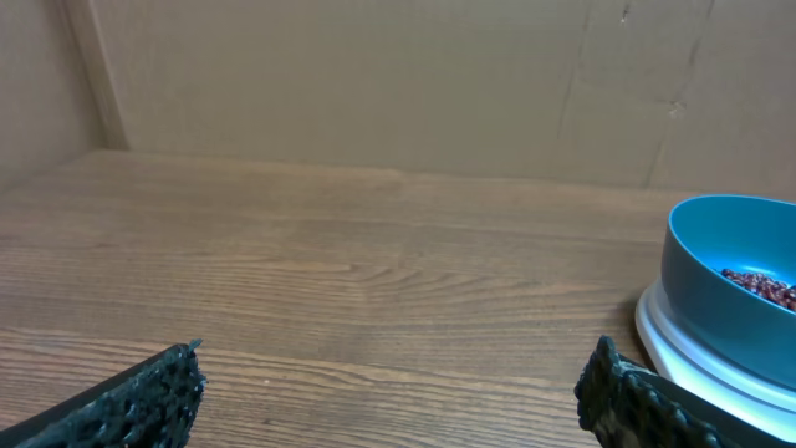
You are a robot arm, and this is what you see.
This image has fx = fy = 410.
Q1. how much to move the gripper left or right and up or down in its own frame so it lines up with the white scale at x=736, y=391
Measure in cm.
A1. Right: 21.8 cm; down: 13.8 cm.

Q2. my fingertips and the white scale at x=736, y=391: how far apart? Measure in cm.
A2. roughly 28.3 cm

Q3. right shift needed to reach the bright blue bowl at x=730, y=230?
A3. Yes

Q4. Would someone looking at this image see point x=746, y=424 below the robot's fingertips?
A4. Yes.

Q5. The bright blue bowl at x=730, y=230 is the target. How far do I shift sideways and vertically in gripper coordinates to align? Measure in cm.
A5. Right: 27.9 cm; down: 8.0 cm.

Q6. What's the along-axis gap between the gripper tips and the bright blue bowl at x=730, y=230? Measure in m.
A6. Roughly 0.230 m.

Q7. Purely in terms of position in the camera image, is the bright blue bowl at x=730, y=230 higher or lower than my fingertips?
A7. Higher.

